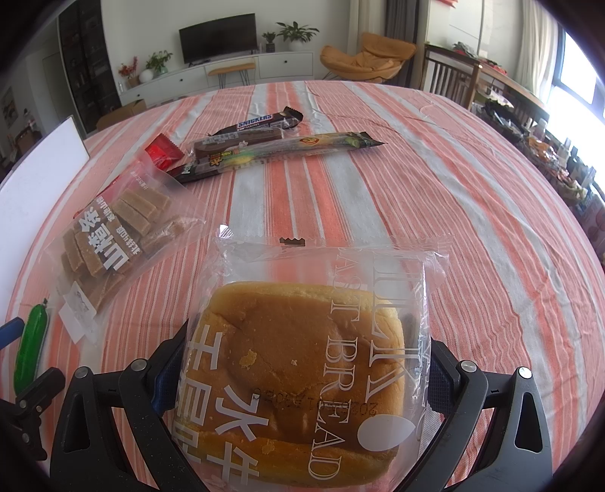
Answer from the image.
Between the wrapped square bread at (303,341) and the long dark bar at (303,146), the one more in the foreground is the wrapped square bread.
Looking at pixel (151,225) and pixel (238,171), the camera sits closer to pixel (151,225).
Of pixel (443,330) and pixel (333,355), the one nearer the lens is pixel (333,355).
